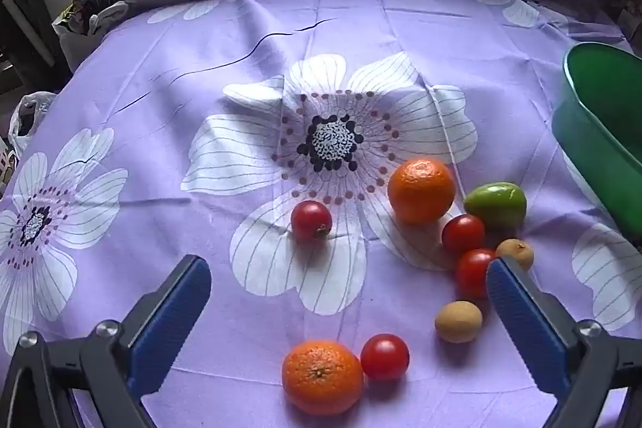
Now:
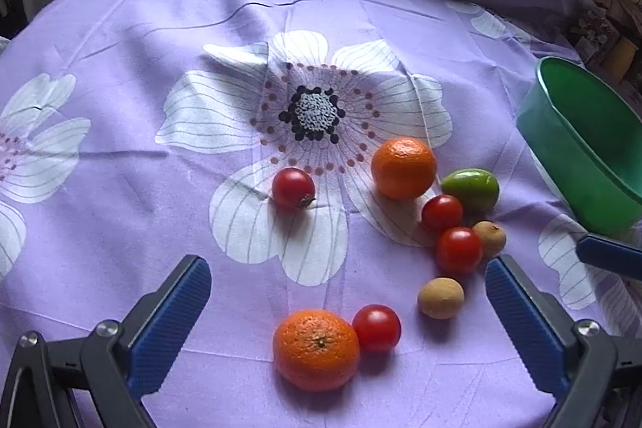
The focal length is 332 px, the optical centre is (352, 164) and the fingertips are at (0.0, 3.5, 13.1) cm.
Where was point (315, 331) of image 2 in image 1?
[315, 362]
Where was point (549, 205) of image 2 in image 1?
[584, 214]
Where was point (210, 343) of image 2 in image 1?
[227, 368]
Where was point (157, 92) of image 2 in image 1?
[184, 139]
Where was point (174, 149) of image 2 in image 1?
[197, 195]
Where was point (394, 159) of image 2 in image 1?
[404, 184]
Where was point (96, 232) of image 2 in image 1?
[134, 273]
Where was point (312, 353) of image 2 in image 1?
[310, 382]
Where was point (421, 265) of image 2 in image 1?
[441, 289]
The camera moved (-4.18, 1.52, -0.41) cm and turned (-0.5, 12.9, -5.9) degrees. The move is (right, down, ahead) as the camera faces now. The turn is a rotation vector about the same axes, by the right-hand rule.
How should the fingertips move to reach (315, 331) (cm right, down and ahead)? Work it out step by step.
In image 1: (315, 362)
Lens distortion: large, but it has little effect on this depth
Corrected for the turn = (315, 362) rotated by (0.5, -12.9, 5.9) degrees = (215, 361)
Disparity in x = 215 - 315 = -100 px
Pixels from centre = 215 - 352 = -137 px
Depth = (focal length * move right - pixels from centre * move ahead) / disparity = (332 * (-4.18) - (-137) * (-0.41)) / (-100) = (-1387.76 - 56.17) / (-100) = -1443.93 / (-100) = 14.4 cm
Right of the camera ~ -1.8 cm
Down from the camera ~ 8.0 cm
Offset = (right, down, depth) - fingertips = (-1.8, 8.0, 14.4) - (0.0, 3.5, 13.1) = (-1.8, 4.5, 1.3) cm
If I closed now, would that point be between the fingertips? no
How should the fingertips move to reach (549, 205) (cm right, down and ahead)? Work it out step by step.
In image 1: (584, 214)
Lens distortion: too large to triangulate
Depth by eye ~ 22.2 cm
Right of the camera ~ 15.1 cm
Down from the camera ~ 3.2 cm
Offset = (right, down, depth) - fingertips = (15.1, 3.2, 22.2) - (0.0, 3.5, 13.1) = (15.1, -0.3, 9.1) cm
If I closed now, would that point be between the fingertips? no
